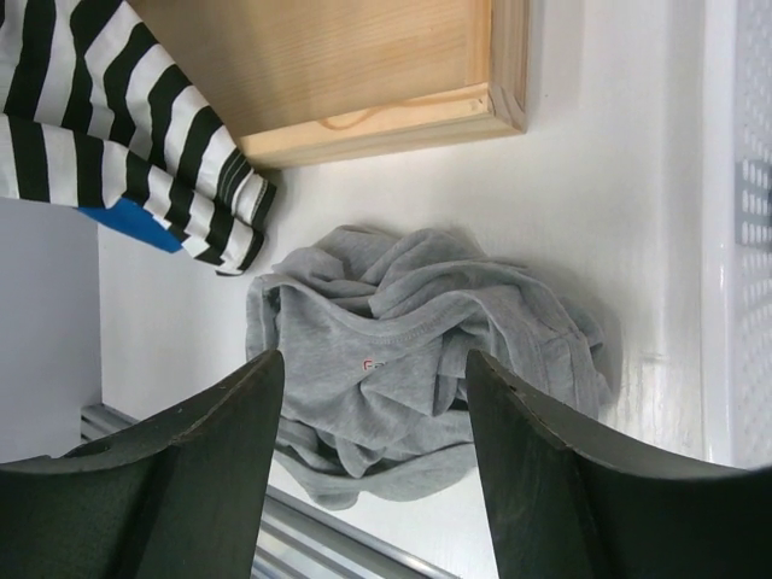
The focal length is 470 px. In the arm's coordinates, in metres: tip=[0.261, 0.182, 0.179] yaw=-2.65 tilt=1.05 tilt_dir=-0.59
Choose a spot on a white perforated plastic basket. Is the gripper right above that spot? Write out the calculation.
White perforated plastic basket: pixel (738, 27)
Spot straight below the gripper: (514, 334)
Offset right in the image ~ 0.088 m
Offset up in the image ~ 0.147 m
Image right, in the arm's axes = (cos(yaw), sin(yaw)) = (cos(-2.65), sin(-2.65)) = (-0.882, -0.472)
Image up, in the arm's axes = (-sin(yaw), cos(yaw)) = (0.472, -0.882)
Move = offset right * image right + offset up * image up = 0.088 * (-0.882, -0.472) + 0.147 * (0.472, -0.882) = (-0.008, -0.171) m
New position = tip + move = (0.261, 0.182) + (-0.008, -0.171) = (0.253, 0.011) m
Distance to move = sqrt((-0.008)**2 + (-0.171)**2) = 0.171 m
Lined up (within 0.02 m)? 0.171 >= 0.02, so no
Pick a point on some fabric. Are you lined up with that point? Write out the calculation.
Fabric: pixel (374, 316)
Spot straight below the gripper: (514, 334)
Offset right in the image ~ -0.087 m
Offset up in the image ~ 0.006 m
Image right, in the arm's axes = (cos(yaw), sin(yaw)) = (cos(-2.65), sin(-2.65)) = (-0.882, -0.472)
Image up, in the arm's axes = (-sin(yaw), cos(yaw)) = (0.472, -0.882)
Move = offset right * image right + offset up * image up = -0.087 * (-0.882, -0.472) + 0.006 * (0.472, -0.882) = (0.080, 0.036) m
New position = tip + move = (0.261, 0.182) + (0.080, 0.036) = (0.341, 0.218) m
Distance to move = sqrt(0.080**2 + 0.036**2) = 0.088 m
Lined up (within 0.02 m)? 0.088 >= 0.02, so no
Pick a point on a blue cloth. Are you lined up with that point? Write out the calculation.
Blue cloth: pixel (127, 217)
Spot straight below the gripper: (514, 334)
Offset right in the image ~ -0.425 m
Offset up in the image ~ 0.096 m
Image right, in the arm's axes = (cos(yaw), sin(yaw)) = (cos(-2.65), sin(-2.65)) = (-0.882, -0.472)
Image up, in the arm's axes = (-sin(yaw), cos(yaw)) = (0.472, -0.882)
Move = offset right * image right + offset up * image up = -0.425 * (-0.882, -0.472) + 0.096 * (0.472, -0.882) = (0.420, 0.116) m
New position = tip + move = (0.261, 0.182) + (0.420, 0.116) = (0.681, 0.298) m
Distance to move = sqrt(0.420**2 + 0.116**2) = 0.436 m
Lined up (within 0.02 m)? 0.436 >= 0.02, so no
